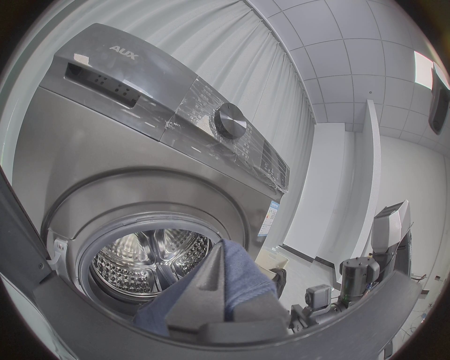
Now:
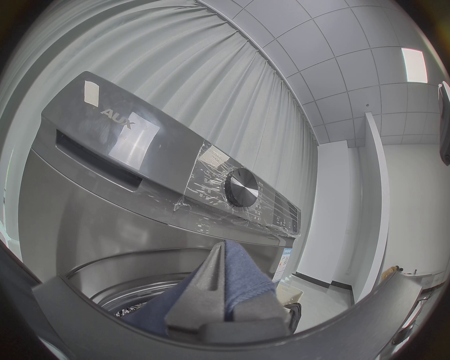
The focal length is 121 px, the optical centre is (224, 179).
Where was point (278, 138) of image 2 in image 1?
[275, 108]
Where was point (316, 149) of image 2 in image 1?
[313, 127]
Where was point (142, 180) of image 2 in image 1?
[138, 98]
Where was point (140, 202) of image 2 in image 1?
[135, 118]
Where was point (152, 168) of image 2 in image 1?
[149, 88]
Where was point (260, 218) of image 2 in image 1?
[247, 157]
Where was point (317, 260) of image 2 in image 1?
[303, 234]
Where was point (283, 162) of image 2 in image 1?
[278, 133]
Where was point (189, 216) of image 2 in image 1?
[179, 137]
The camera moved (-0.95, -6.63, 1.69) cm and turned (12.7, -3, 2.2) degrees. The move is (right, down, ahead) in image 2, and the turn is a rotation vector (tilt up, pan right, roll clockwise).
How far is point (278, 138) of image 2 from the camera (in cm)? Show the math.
Same point in image 1: (275, 108)
Lens distortion: too large to triangulate
Depth by eye ≈ 118.5 cm
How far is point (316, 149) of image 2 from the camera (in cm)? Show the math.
Same point in image 1: (313, 127)
Lens distortion: too large to triangulate
Depth by eye ≈ 237.2 cm
